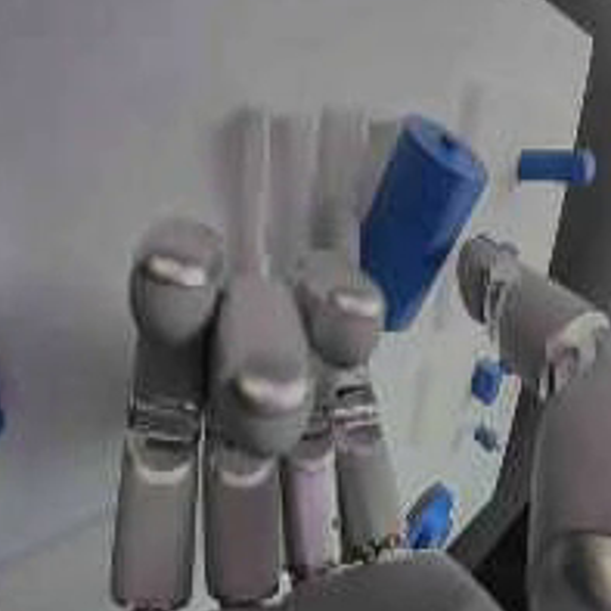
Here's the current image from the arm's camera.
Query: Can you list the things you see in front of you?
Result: I see my grey jointed fingers, a large blue cylinder, several smaller blue pieces and a pale flat surface.
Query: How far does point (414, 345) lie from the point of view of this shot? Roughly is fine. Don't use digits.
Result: Two hundred sixteen millimetres
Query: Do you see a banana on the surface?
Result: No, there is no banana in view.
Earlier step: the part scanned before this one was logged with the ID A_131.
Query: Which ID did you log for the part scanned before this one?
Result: The part scanned before this one was logged as A_131.
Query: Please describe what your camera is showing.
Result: My grey robotic hand is reaching over a pale, shiny surface, with a blue cylinder close to the fingers and smaller blue pieces scattered to the right.
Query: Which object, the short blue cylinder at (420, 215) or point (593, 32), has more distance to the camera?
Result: Point (593, 32)
